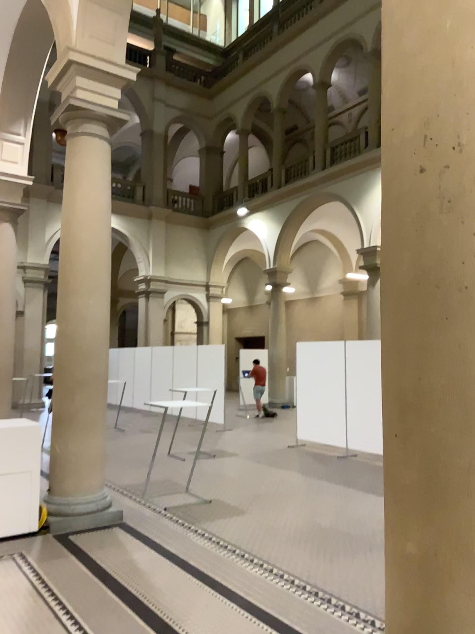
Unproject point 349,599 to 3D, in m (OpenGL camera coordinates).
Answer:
(0.74, -1.91, -3.51)

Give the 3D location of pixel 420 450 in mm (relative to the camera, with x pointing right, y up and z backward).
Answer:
(640, -488, -1839)

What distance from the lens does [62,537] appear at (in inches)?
179

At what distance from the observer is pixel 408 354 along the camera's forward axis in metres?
1.92

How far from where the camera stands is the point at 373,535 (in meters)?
4.66

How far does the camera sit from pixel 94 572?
12.7 feet

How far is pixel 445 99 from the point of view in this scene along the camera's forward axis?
1870mm

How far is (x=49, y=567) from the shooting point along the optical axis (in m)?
3.93

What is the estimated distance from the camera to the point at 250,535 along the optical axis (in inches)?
183

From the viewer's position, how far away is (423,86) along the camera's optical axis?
1.93 metres

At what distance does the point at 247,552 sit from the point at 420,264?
3.23 m

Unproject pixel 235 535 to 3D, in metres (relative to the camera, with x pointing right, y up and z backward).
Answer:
(-0.01, -1.98, -4.66)

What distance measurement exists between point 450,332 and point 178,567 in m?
3.11

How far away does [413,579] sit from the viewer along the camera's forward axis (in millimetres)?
1828

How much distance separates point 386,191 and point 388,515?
1.22 m
